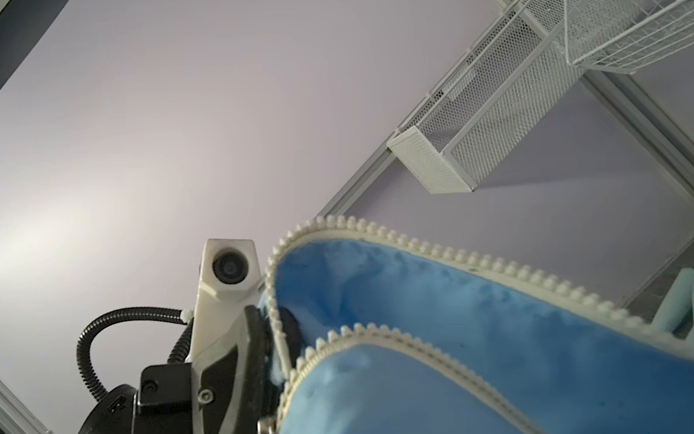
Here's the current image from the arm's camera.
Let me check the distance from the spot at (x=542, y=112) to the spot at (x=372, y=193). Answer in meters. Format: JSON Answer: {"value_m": 0.244}
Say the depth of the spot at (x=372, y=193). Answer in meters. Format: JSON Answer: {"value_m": 0.652}
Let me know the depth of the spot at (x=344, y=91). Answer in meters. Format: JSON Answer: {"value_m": 0.649}
